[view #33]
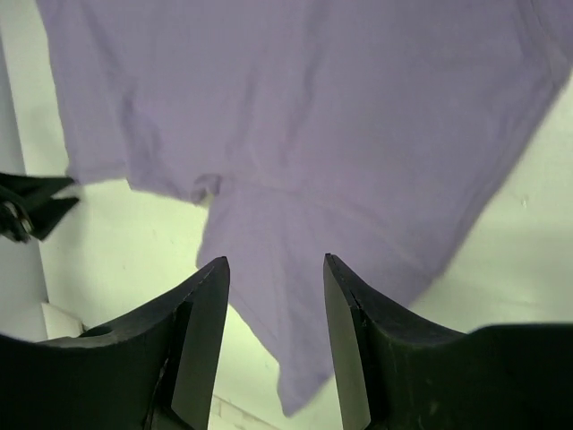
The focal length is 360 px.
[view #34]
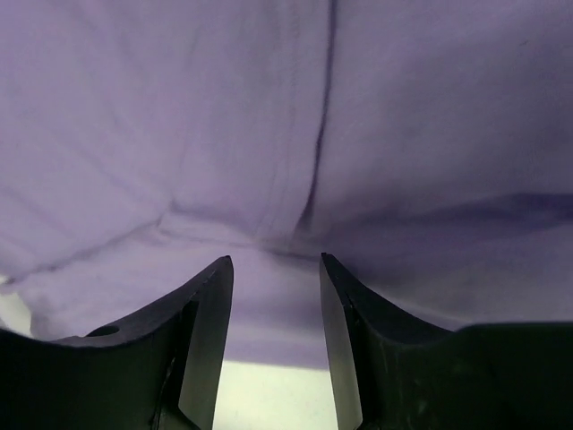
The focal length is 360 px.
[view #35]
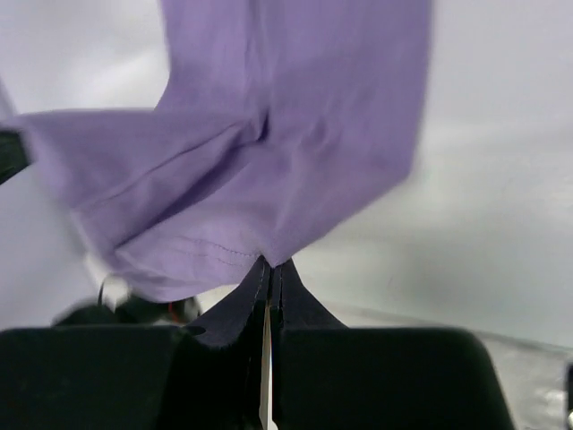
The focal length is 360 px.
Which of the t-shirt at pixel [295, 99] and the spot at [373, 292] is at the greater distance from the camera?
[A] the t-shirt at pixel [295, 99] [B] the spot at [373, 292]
B
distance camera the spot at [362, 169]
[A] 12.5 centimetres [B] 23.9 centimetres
B
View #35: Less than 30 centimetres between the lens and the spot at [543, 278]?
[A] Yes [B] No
A
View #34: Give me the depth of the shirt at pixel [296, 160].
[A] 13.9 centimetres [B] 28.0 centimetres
A
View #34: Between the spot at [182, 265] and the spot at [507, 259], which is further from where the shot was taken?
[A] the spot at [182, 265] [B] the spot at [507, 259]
A
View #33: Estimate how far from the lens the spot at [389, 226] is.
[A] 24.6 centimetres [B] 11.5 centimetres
A
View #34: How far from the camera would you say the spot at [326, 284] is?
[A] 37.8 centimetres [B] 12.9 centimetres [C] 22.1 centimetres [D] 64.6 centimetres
B
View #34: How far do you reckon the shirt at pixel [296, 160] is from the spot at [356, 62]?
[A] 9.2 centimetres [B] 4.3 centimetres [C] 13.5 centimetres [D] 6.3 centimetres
B
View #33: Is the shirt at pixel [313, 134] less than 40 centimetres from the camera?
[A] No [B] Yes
B
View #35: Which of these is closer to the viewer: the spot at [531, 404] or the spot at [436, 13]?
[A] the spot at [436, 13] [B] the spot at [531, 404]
A
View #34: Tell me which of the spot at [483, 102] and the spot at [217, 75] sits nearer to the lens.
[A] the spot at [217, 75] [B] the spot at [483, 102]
B
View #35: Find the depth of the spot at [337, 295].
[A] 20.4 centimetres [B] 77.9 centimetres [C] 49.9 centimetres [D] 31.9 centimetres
D
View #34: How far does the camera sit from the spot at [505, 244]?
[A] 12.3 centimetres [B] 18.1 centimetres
A
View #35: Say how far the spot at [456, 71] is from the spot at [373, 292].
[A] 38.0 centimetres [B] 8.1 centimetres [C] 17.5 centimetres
C
